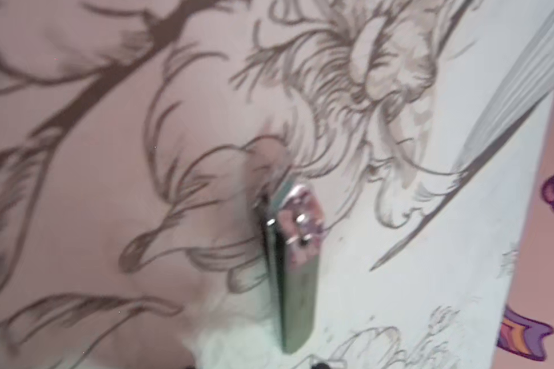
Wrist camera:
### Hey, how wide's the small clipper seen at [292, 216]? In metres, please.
0.013 metres

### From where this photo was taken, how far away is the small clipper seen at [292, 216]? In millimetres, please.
88 millimetres

